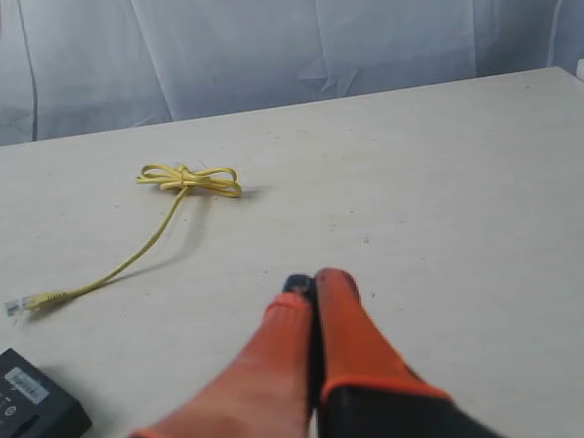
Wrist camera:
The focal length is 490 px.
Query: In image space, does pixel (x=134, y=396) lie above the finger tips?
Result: No.
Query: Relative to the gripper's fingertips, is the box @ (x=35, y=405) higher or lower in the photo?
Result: Lower.
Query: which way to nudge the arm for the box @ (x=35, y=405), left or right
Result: Left.
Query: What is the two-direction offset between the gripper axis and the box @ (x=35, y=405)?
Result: 16.7 cm left, 15.8 cm down.
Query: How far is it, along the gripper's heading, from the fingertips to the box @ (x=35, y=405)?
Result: Approximately 13.0 cm.
